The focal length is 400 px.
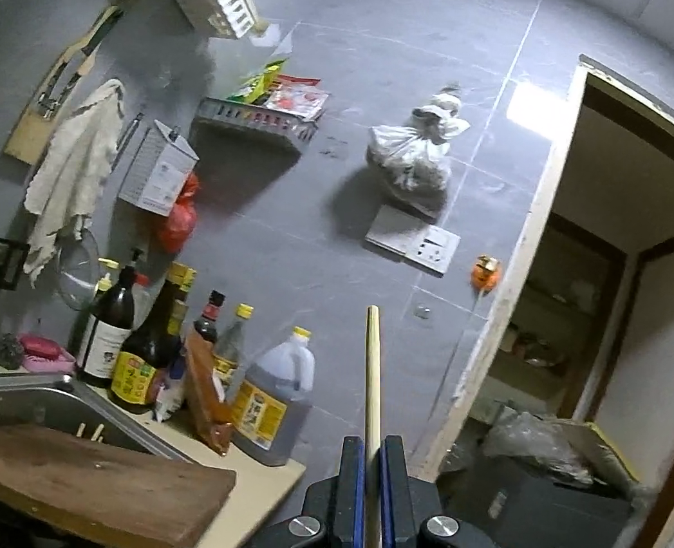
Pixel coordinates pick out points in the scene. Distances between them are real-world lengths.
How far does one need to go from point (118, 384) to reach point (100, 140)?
41.9cm

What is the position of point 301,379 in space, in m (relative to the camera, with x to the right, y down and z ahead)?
(-0.065, 0.187, 0.689)

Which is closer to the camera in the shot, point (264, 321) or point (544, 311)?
point (264, 321)

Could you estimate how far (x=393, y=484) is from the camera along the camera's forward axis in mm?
85

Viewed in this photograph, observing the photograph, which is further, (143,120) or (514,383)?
(514,383)

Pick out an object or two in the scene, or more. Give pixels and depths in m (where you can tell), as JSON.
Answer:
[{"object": "pale wooden chopstick", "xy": [373, 377]}, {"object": "beige counter", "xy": [262, 480], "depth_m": 0.574}, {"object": "wooden cutting board", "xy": [94, 487], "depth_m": 0.301}, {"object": "steel sink", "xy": [11, 403]}, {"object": "doorway", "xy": [622, 300], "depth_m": 1.736}]

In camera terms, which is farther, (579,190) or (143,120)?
(579,190)

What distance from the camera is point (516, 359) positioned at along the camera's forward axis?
1.910 meters

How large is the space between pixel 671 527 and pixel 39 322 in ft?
4.898

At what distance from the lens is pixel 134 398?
0.589m

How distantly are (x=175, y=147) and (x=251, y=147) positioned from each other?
8.61 inches

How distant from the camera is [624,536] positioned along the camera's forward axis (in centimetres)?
84.7

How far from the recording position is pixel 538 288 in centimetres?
195.3

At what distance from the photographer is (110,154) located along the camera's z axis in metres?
0.602

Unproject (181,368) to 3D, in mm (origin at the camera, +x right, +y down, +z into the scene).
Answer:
(-275, 155, 643)

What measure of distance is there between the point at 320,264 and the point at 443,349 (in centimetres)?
29.8

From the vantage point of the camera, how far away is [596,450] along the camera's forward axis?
0.990m

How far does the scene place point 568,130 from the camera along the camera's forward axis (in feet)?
2.602
